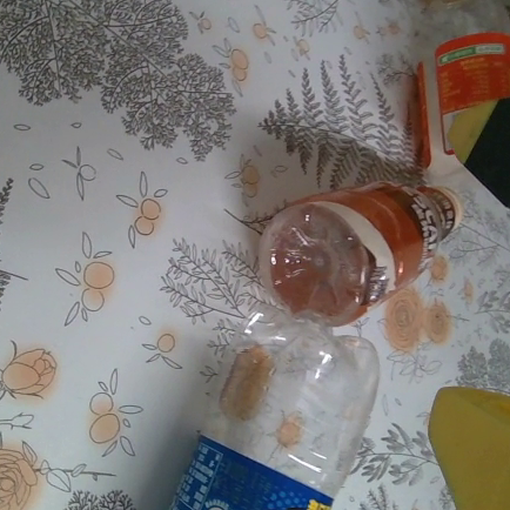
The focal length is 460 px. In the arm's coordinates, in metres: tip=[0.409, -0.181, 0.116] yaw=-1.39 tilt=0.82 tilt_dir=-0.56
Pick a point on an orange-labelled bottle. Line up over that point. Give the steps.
Orange-labelled bottle: pixel (344, 248)
Where the gripper would land: (52, 360)
Gap right in the image: about 0.097 m
Gap up in the image: about 0.042 m
Image right, in the arm's axes = (cos(yaw), sin(yaw)) = (cos(-1.39), sin(-1.39)) = (0.180, -0.984)
Image up, in the arm's axes = (-sin(yaw), cos(yaw)) = (0.984, 0.180)
Move = gap right * image right + gap up * image up = 0.097 * (0.180, -0.984) + 0.042 * (0.984, 0.180) = (0.059, -0.088) m
Target = tip + move = (0.409, -0.181) + (0.059, -0.088) = (0.468, -0.269) m
Distance to move = sqrt(0.059^2 + (-0.088)^2) = 0.106 m
Lined up to begin with (within 0.02 m)? 0.106 >= 0.02, so no
